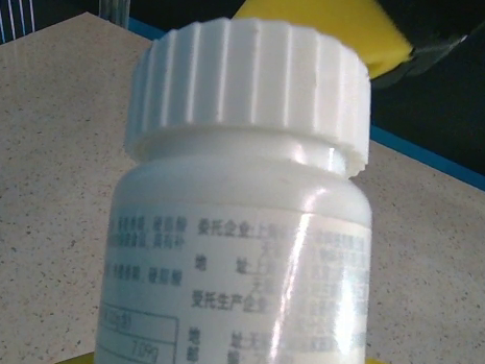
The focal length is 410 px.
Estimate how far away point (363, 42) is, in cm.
12.9
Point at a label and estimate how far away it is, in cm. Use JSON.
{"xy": [232, 287], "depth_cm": 5.3}
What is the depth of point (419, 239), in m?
0.461
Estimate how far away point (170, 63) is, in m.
0.061
